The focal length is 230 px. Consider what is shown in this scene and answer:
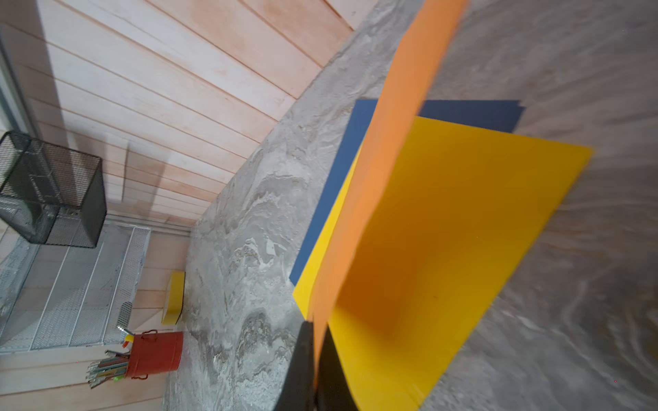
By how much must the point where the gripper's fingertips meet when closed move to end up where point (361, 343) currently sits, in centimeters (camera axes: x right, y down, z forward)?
(3.6, 5.5, 8.9)

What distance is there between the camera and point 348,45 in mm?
295

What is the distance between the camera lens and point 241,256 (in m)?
0.445

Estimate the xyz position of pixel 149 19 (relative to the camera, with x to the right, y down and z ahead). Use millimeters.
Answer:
(-222, -230, 308)

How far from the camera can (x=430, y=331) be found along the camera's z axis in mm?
145

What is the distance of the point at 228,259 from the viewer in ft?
1.628

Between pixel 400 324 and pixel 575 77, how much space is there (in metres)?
0.165

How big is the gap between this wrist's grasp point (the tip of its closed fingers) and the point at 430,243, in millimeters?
103

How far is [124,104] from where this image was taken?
43.4cm

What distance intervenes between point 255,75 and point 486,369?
0.416 meters

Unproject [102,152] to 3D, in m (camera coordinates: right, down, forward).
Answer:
(-0.508, -0.110, 0.547)

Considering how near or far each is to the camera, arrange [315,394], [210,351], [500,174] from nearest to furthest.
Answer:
[315,394] < [500,174] < [210,351]

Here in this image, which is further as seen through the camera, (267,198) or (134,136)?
(134,136)

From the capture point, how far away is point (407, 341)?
15.5cm

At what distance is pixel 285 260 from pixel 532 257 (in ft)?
0.824

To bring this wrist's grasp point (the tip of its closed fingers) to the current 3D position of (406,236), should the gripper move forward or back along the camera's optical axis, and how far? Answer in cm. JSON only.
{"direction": "forward", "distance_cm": 7.7}

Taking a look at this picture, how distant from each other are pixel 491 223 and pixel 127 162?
735mm

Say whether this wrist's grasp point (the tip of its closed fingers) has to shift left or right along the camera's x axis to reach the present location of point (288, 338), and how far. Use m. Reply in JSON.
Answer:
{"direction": "left", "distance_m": 0.033}

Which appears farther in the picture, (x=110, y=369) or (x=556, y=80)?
(x=110, y=369)

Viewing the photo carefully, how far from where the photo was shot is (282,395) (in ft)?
0.199

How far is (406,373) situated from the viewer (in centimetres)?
15.2

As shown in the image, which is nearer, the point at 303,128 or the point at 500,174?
the point at 500,174

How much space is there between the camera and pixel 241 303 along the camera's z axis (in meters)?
0.394

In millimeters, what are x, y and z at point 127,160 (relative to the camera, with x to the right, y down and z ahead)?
(-468, -99, 571)

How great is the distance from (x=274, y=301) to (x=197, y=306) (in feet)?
1.442

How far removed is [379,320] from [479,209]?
0.333ft

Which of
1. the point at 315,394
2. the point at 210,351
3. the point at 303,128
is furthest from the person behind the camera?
the point at 210,351
